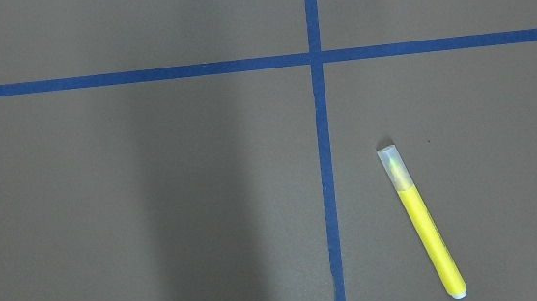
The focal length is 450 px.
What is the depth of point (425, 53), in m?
0.370
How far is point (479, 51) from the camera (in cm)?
36.8
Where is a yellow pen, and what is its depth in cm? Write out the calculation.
Position in the image: (390, 158)
Edges: (384, 147), (461, 297)
Size in pixels = √((461 − 384)² + (297 − 147)²) = 169 px
Physical size ≈ 13.7 cm
Depth = focal length × physical size ÷ size in pixels = 450 × 13.7 ÷ 169 = 36.5 cm
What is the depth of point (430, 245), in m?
0.364
